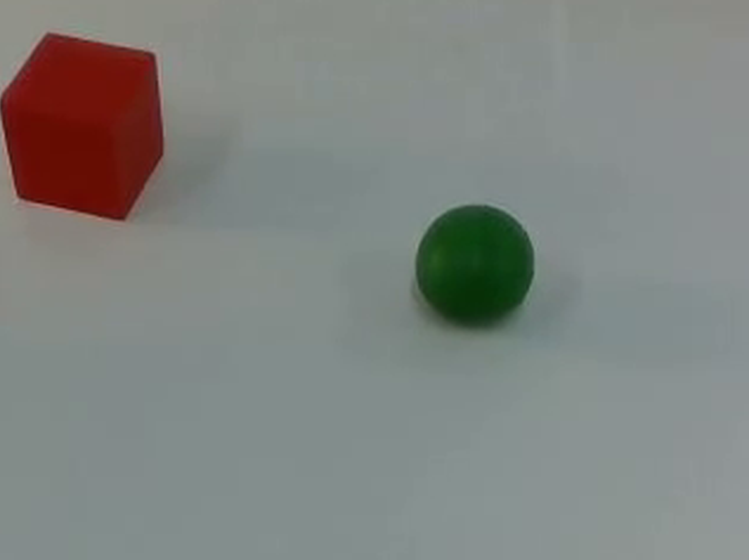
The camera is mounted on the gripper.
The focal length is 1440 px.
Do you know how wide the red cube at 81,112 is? 2.6 inches
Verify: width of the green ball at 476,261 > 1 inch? Yes
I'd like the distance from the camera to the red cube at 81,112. 21.6 inches
